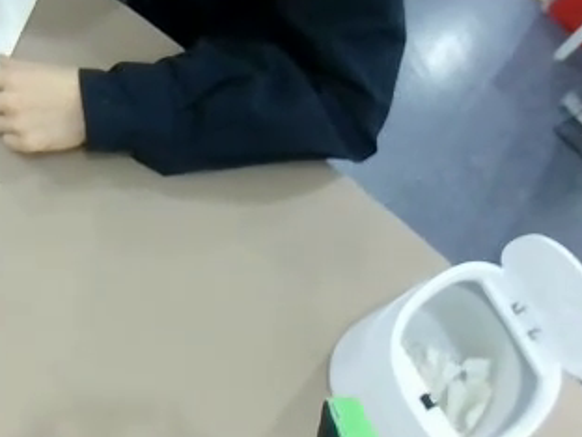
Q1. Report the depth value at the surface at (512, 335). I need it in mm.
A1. Depth: 516 mm.

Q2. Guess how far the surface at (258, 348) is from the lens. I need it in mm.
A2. 560 mm, roughly.

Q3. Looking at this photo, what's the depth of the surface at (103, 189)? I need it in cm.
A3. Around 56.9 cm.

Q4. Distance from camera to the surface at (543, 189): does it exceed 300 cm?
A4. No.

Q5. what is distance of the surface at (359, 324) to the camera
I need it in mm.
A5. Estimated at 564 mm.

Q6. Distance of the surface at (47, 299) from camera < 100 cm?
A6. Yes.

